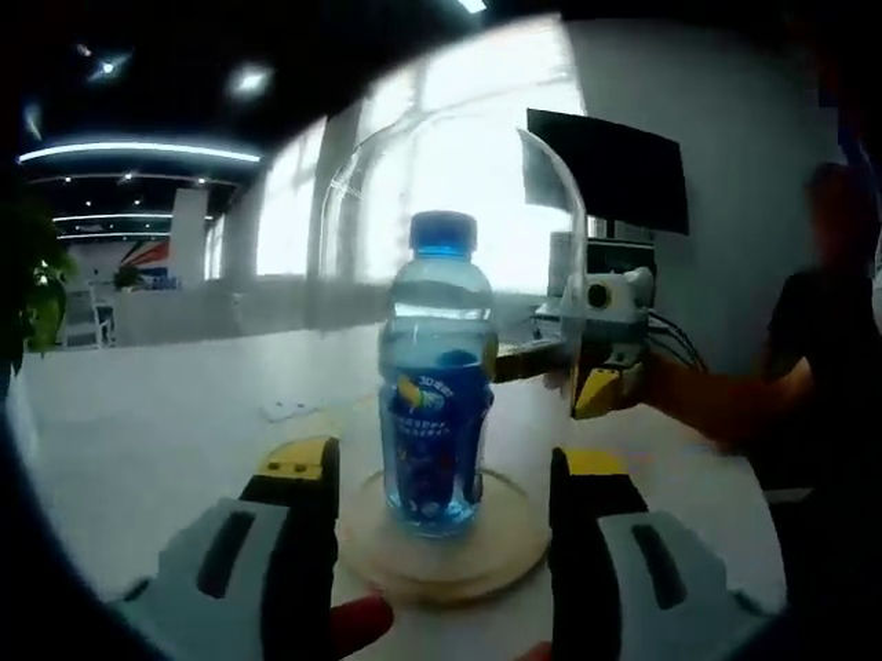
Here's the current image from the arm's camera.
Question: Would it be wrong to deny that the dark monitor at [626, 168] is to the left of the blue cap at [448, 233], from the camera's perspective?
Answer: no

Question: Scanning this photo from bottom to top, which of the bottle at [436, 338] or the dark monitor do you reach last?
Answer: the dark monitor

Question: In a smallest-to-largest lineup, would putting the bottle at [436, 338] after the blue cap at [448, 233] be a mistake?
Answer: no

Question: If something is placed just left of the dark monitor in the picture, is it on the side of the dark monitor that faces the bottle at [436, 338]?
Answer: yes

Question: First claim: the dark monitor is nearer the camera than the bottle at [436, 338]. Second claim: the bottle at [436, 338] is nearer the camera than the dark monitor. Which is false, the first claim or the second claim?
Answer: the first claim

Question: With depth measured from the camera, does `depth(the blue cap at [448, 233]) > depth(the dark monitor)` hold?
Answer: no

